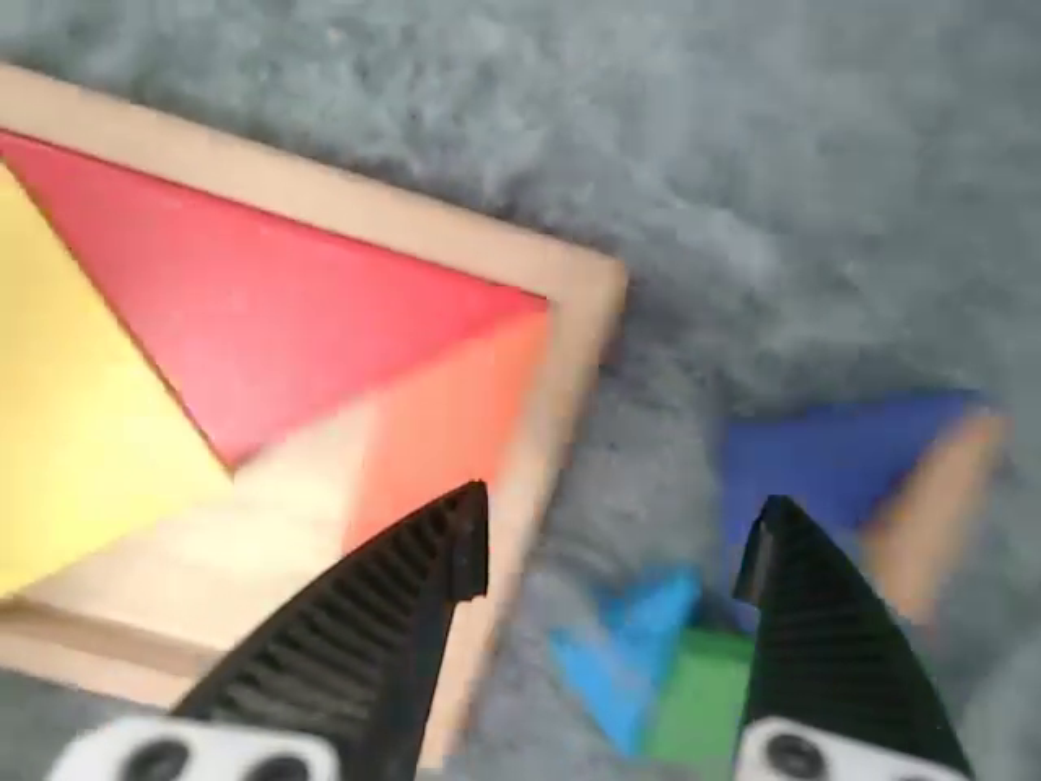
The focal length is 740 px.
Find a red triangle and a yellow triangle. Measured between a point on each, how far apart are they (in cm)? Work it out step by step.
Red triangle: at (269, 318), depth ≈ 13.4 cm
Yellow triangle: at (103, 456), depth ≈ 14.2 cm
Offset in the image plane ≈ 4.3 cm
Depth offset = 14.2 − 13.4 = 0.8 cm
Straight-line distance = √(offset in the image plane² + depth offset²) = √(4.3² + 0.8²) = 4.4 cm
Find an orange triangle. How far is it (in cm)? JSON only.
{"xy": [446, 418], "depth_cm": 13.9}
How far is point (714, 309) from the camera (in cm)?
14.0
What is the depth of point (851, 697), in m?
0.081
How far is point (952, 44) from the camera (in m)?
0.124
